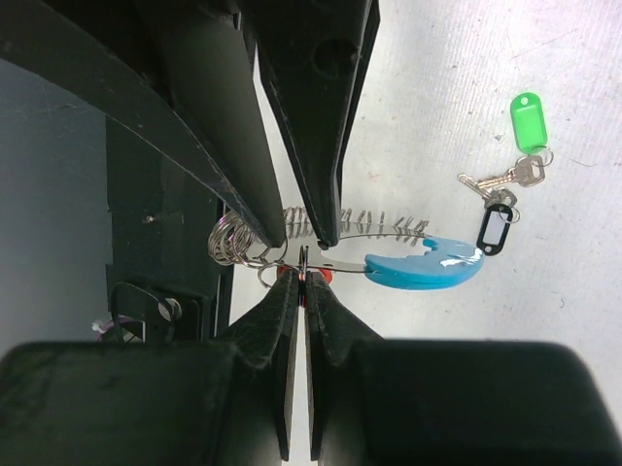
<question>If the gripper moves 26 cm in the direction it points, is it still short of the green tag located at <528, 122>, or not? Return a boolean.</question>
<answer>False</answer>
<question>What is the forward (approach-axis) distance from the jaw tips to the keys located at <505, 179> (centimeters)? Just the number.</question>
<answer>16.2</answer>
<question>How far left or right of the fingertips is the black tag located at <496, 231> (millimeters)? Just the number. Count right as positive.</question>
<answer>169</answer>
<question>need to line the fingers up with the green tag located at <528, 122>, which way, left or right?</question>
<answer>right</answer>
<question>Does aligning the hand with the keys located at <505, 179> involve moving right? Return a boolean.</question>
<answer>True</answer>
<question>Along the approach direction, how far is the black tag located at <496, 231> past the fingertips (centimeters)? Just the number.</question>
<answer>13.6</answer>
